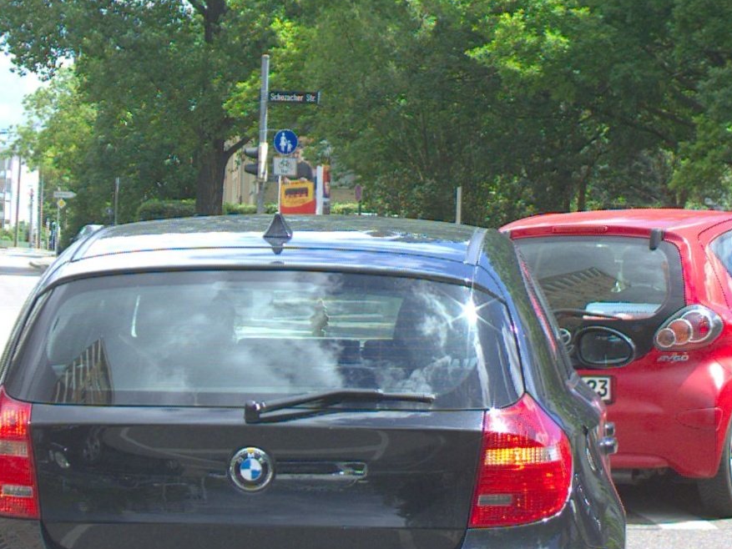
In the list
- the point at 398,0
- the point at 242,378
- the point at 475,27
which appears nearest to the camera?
the point at 242,378

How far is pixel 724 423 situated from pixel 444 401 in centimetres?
671

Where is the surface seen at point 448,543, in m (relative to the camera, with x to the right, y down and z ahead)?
(0.18, 0.59, 6.33)

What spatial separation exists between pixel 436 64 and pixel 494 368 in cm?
4402

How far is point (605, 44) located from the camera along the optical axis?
43.7 meters

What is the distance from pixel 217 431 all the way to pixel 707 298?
279 inches

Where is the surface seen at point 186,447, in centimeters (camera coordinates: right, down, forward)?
(-40, 38, 632)

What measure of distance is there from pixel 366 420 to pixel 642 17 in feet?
129

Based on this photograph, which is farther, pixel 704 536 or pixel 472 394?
pixel 704 536

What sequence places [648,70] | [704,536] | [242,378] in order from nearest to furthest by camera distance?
[242,378] < [704,536] < [648,70]

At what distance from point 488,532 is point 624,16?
3787cm

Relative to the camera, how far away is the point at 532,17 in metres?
44.5

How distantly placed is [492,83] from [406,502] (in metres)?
45.5

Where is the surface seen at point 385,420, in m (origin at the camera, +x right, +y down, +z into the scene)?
(0.04, 0.32, 6.35)

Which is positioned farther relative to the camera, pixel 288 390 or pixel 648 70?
pixel 648 70

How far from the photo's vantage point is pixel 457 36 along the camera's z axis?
46.5 meters

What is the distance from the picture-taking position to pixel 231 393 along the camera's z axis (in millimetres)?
6864

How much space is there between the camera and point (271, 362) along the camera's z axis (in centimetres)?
696

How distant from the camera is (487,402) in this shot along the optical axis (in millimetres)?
6573

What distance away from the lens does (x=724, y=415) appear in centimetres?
1306

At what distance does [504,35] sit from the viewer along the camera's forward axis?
157 feet

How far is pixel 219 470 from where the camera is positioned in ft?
20.8

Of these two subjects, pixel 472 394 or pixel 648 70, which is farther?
pixel 648 70
